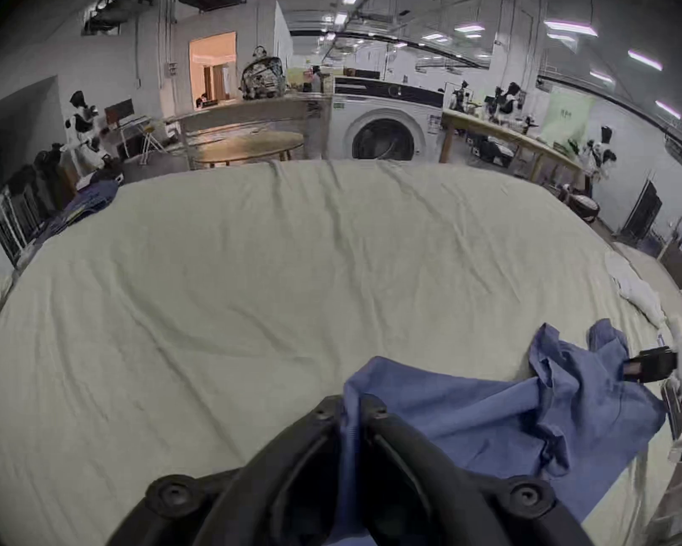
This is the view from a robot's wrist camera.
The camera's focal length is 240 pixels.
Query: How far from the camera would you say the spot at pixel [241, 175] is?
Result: 576 millimeters
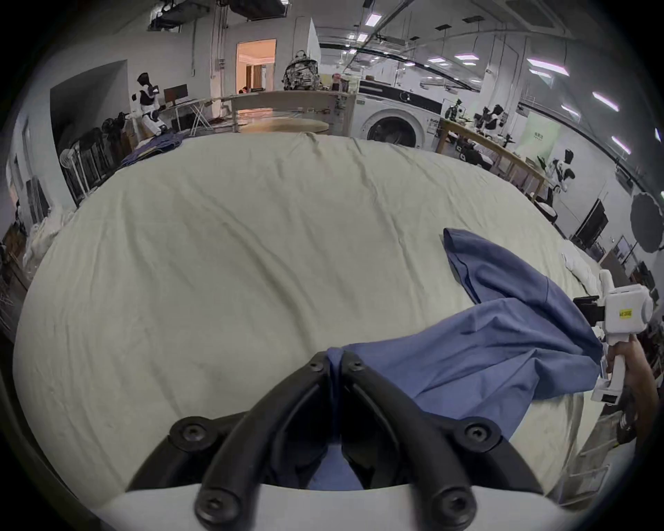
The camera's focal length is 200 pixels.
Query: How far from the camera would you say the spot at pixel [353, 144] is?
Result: 588 millimeters
